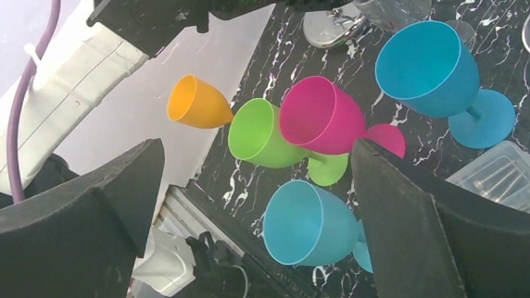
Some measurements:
Query: Dragging a cursor across the photo from the right edge to the left edge, which would it pass first, the blue cup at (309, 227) or the blue goblet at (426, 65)? Return JSON.
Result: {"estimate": "the blue goblet"}
Query: If you traced a finger across the picture starting from its left side, would it hit the blue goblet after the blue cup? Return JSON.
Result: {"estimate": "yes"}
Query: If the gripper ignored the item closer to the image's top edge, which of the blue cup or the blue goblet would it pick? Return JSON.
Result: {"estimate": "the blue cup"}
